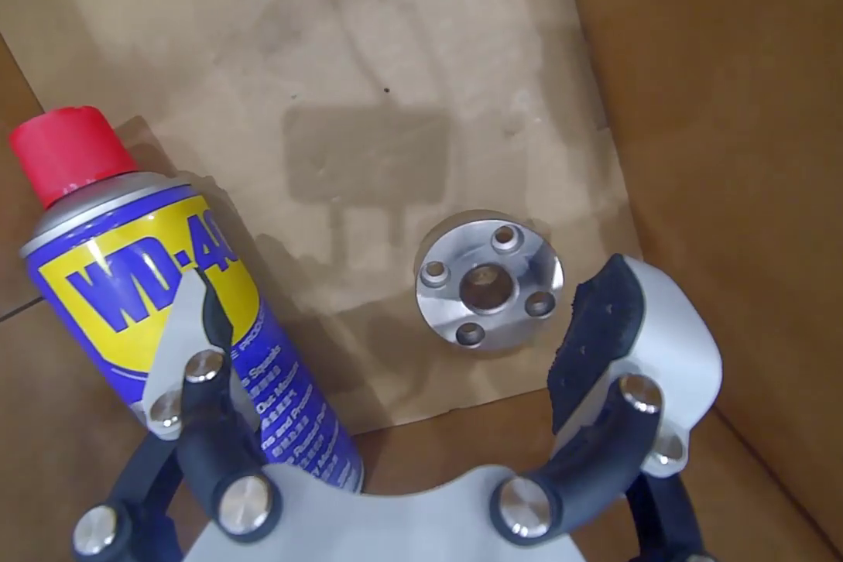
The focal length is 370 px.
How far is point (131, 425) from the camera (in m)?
0.146
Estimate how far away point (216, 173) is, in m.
0.161
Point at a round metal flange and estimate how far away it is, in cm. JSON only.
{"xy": [490, 288], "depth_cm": 14.9}
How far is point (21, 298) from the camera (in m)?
0.125
